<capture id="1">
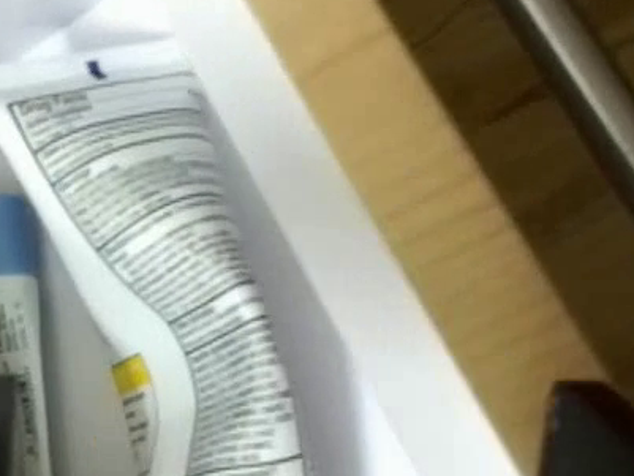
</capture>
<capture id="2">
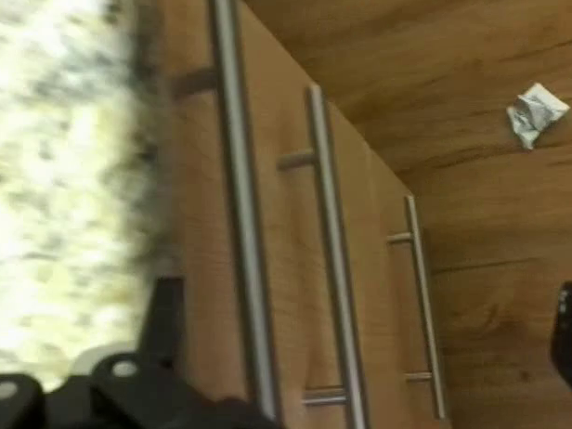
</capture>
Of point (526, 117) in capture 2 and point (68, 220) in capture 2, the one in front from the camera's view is point (68, 220) in capture 2.
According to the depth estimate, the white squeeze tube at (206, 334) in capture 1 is 0.256 metres from the camera.
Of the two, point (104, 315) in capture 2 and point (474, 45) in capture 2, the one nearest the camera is point (104, 315) in capture 2.
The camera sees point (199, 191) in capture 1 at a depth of 0.259 metres.
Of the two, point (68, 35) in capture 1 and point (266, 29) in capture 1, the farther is point (68, 35) in capture 1.
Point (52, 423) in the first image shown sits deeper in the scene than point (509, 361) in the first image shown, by 0.094 metres.
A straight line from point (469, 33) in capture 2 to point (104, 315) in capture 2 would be 0.992 metres long.
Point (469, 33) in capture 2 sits 1.054 metres from the camera.
